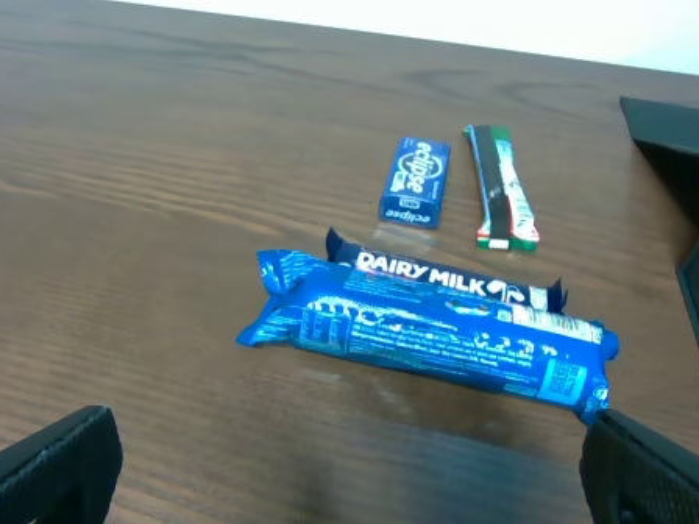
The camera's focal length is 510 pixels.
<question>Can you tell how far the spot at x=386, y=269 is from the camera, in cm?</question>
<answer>About 28.8 centimetres.</answer>
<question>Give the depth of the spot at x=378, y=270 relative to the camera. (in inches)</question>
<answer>About 11.2 inches.</answer>
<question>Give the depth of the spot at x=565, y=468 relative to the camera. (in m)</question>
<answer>About 0.234 metres.</answer>
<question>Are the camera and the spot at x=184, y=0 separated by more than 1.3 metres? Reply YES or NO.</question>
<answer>NO.</answer>
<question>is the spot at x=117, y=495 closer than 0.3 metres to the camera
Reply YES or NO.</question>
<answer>YES.</answer>
